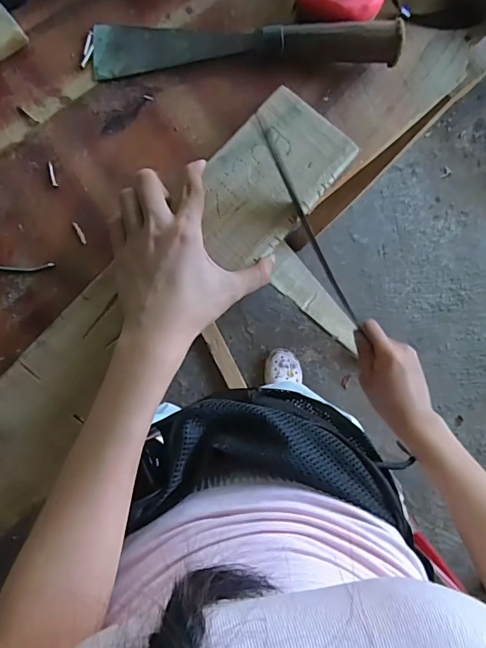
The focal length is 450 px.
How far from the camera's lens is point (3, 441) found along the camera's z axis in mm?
338

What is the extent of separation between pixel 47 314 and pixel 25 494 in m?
0.138

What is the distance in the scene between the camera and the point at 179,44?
36.4cm

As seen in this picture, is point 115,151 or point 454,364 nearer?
point 115,151

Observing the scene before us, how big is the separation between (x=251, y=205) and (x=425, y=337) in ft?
3.538

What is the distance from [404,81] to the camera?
39.5cm

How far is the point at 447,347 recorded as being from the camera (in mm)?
1301

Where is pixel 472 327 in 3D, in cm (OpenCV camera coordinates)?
(66.6, 1.0, 131.9)

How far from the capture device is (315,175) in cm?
36.3

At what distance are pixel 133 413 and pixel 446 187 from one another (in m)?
1.309

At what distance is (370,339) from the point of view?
0.449 m

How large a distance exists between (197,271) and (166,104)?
16.0 centimetres

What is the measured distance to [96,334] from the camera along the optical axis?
13.45 inches

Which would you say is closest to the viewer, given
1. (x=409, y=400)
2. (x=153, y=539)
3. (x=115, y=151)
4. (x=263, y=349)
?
(x=153, y=539)

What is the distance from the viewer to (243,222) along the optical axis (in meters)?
0.360

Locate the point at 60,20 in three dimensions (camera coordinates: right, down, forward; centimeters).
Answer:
(-15.2, -25.2, 37.6)

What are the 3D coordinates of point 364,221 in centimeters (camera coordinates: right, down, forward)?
(35.1, -29.5, 130.8)

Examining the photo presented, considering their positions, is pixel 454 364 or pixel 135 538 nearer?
pixel 135 538

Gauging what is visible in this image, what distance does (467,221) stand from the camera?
52.30 inches

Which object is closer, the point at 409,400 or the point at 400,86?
the point at 400,86

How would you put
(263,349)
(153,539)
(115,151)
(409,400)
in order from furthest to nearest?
(263,349)
(409,400)
(115,151)
(153,539)

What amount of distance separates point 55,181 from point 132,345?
16.1cm

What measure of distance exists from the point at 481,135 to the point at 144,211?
1353 mm
